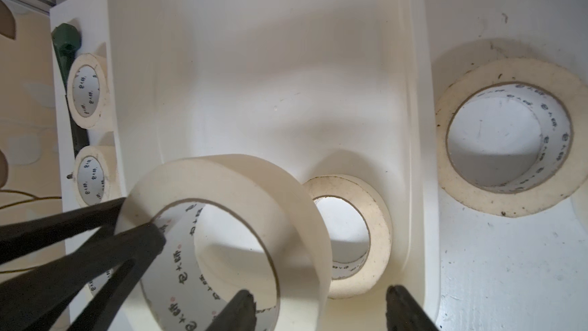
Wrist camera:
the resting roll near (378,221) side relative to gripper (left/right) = Right.
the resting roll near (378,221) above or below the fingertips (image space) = Above.
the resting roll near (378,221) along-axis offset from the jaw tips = 11.1 centimeters.
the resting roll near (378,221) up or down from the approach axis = Down.
